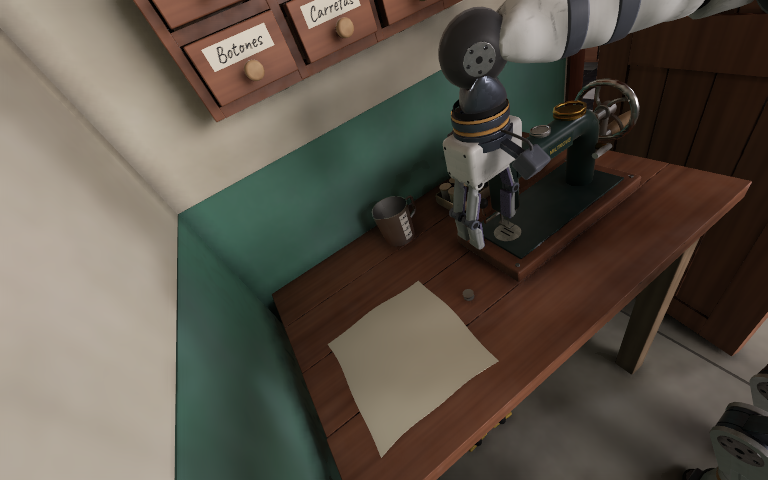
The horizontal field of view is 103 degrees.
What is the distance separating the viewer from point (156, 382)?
282mm

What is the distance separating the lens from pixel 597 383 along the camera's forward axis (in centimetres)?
113.3

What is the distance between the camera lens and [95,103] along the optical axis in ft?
1.657

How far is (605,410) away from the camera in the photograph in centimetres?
106.8

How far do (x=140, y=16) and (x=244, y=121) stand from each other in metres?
0.204

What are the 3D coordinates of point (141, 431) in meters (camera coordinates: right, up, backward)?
(-0.184, -0.146, -0.235)

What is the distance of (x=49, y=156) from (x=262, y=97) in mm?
267

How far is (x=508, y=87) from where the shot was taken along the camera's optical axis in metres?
0.924

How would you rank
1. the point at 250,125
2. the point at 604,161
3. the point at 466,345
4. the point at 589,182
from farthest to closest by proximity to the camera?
the point at 604,161, the point at 589,182, the point at 250,125, the point at 466,345

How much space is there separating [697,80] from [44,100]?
1331 mm

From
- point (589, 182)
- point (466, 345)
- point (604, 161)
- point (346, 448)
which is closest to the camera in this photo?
point (346, 448)

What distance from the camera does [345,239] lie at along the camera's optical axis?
0.873 meters

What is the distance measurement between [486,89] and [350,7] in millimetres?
314

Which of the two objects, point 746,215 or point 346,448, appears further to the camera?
point 746,215

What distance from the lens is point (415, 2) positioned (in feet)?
1.709

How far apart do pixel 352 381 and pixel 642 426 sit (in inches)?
41.71

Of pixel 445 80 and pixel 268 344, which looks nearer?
pixel 268 344

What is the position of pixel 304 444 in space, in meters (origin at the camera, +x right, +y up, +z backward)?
(-0.129, -0.331, -0.500)

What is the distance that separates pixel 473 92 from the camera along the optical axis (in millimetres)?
305

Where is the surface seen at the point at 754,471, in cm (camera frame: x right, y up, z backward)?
(76.4, -47.7, -63.7)

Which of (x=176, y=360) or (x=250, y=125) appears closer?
(x=176, y=360)

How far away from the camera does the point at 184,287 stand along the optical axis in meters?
0.451

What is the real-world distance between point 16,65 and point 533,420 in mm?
1519
